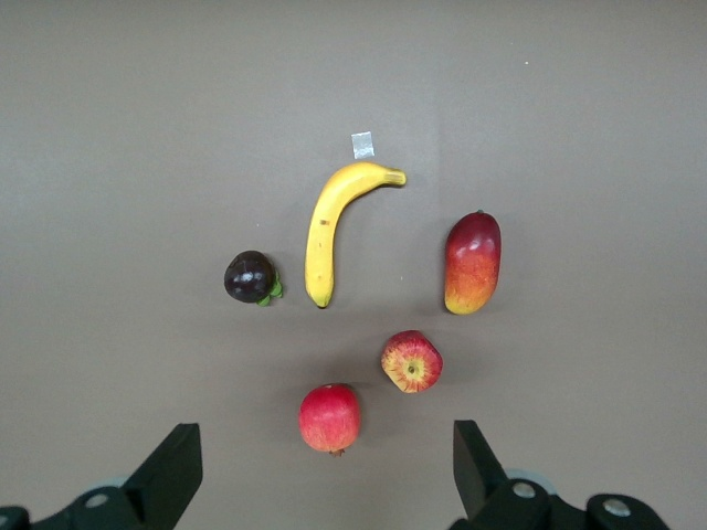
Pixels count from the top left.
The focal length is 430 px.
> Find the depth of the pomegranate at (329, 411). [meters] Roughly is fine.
0.50 meters.
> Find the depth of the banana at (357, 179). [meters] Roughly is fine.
0.49 meters.
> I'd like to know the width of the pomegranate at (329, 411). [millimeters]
That'd be about 72 millimeters.
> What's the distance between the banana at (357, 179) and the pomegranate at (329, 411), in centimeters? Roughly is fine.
Just about 27 centimeters.
